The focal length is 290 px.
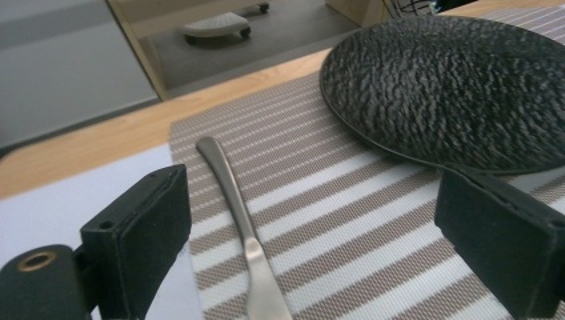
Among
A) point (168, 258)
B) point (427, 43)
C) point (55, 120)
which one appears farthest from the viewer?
point (55, 120)

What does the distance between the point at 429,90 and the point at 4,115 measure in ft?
4.703

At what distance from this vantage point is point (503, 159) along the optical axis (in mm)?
181

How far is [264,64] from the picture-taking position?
144.0 cm

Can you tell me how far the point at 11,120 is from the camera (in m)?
1.095

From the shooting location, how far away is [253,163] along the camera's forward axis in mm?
224

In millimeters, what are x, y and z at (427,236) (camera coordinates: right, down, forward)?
(85, 45, 170)

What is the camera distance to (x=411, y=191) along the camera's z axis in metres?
0.191

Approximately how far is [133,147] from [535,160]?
12.58 inches

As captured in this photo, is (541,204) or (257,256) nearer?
(541,204)

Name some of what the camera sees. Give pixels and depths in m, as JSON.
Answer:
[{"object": "metal utensil", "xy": [240, 214], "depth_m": 0.191}, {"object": "plate", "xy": [452, 86], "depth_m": 0.243}]

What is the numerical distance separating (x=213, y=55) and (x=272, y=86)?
4.562 ft

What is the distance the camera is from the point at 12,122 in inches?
43.24

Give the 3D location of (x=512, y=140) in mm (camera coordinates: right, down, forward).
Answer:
(155, -13, 194)

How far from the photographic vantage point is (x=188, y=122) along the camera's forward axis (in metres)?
0.284

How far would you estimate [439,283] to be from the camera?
15.3 cm

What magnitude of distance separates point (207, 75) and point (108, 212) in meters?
1.481

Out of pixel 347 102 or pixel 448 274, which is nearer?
pixel 448 274
